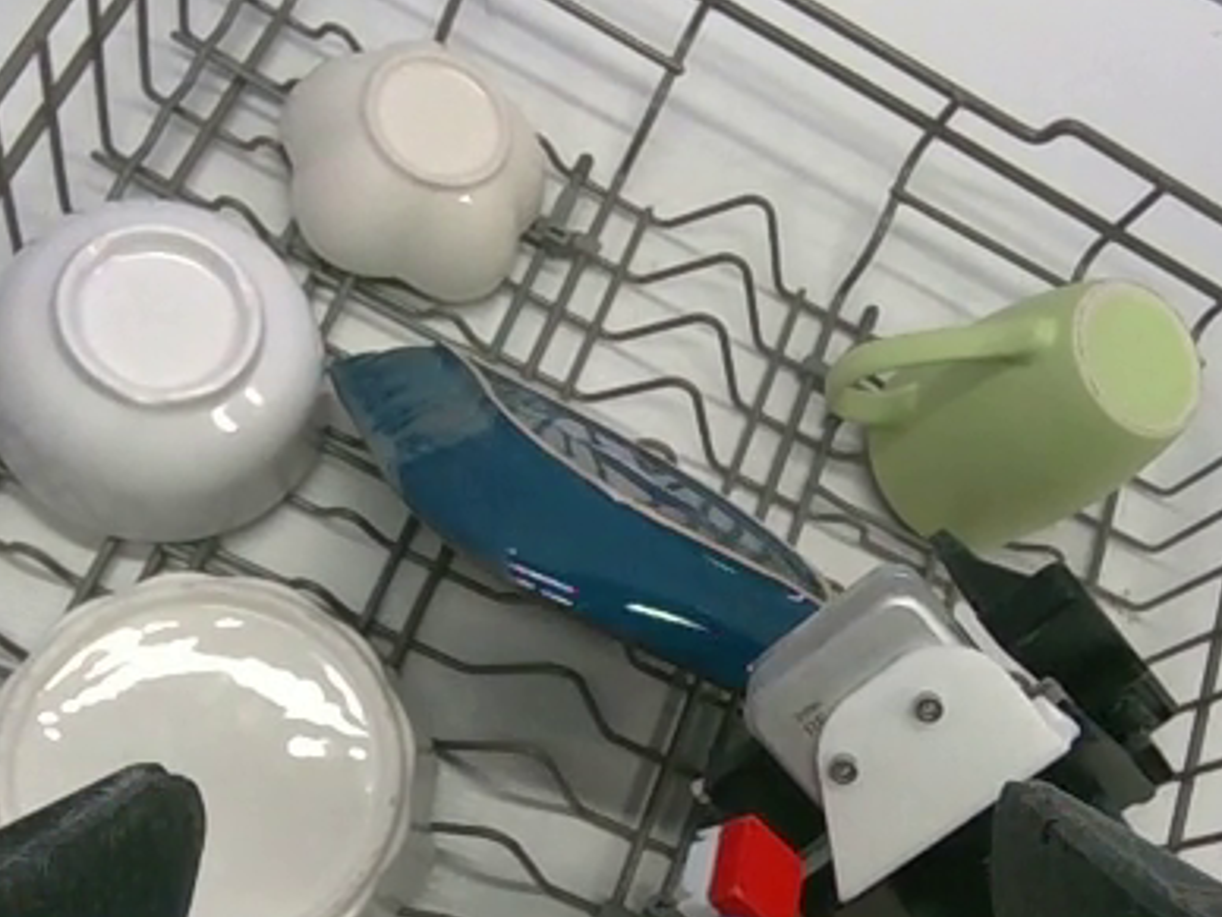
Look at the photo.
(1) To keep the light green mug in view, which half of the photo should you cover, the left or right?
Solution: left
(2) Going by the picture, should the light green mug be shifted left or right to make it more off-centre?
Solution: right
